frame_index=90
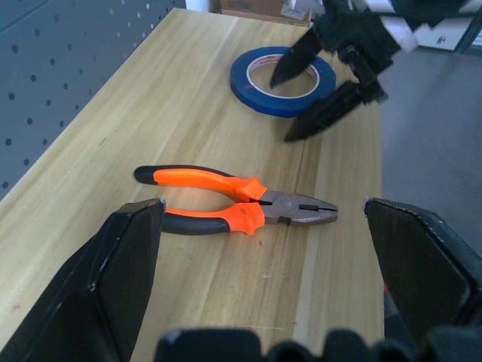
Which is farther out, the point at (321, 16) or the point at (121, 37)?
The point at (121, 37).
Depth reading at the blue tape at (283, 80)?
Roughly 0.311 m.
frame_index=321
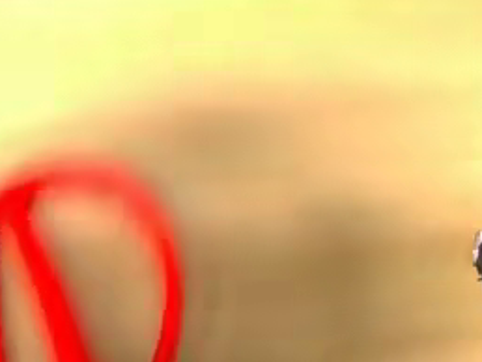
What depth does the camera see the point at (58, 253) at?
Roughly 0.186 m.
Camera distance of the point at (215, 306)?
Roughly 0.184 m.
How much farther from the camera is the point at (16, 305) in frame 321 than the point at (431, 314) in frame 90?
0.108 m.
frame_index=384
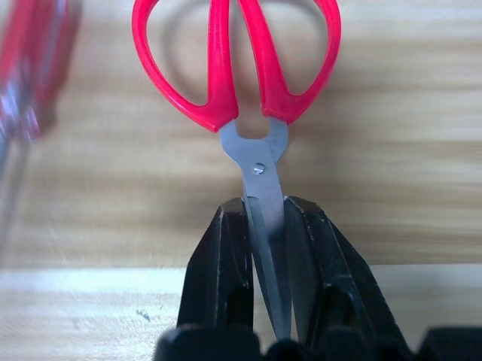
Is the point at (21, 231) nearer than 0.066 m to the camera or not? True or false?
False.
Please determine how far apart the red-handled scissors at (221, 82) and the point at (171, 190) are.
Roughly 0.047 m.
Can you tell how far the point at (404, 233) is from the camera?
Roughly 0.115 m.
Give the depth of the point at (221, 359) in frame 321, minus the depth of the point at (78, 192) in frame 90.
-0.056 m.
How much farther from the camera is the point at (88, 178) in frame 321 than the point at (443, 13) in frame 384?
0.052 m.
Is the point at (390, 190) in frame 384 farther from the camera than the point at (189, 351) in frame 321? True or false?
False.
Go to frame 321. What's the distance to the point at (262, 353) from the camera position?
Roughly 0.179 m.
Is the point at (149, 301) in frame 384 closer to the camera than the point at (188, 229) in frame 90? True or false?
True.
